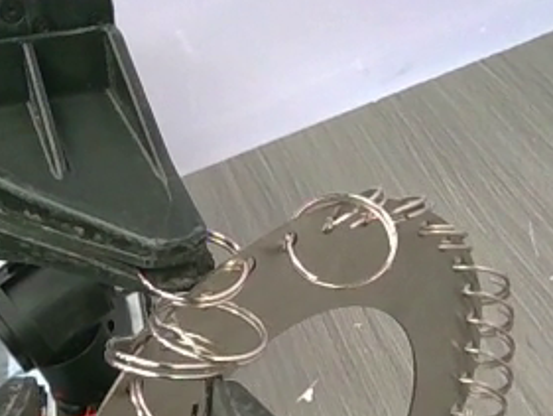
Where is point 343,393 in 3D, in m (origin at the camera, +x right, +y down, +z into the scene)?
(0.046, 0.128, 0.542)

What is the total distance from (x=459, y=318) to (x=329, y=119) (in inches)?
24.24

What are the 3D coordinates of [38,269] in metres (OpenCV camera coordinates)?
(-0.160, 0.040, 0.505)

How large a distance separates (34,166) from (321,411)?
1.326 ft

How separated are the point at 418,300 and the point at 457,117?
0.585 meters

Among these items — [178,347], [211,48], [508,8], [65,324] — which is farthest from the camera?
[508,8]

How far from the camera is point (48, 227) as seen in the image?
0.164 metres

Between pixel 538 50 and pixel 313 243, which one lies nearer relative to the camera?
pixel 313 243

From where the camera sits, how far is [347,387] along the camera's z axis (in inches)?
21.50

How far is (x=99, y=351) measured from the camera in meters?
0.550

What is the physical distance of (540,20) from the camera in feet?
2.861

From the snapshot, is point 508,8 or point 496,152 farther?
point 508,8

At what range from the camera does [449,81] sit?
31.54 inches

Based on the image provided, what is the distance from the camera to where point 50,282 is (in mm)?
500

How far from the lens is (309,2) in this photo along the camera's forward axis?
797 millimetres

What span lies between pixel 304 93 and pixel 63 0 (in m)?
0.661

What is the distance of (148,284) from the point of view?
0.521ft

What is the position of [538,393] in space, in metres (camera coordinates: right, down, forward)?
(0.162, 0.117, 0.508)

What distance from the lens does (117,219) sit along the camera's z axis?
157mm

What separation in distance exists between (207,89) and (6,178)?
0.664m

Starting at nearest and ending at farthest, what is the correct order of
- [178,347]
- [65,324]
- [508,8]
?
[178,347], [65,324], [508,8]

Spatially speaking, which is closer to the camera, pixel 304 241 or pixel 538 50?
pixel 304 241

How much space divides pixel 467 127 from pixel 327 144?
12.5 cm
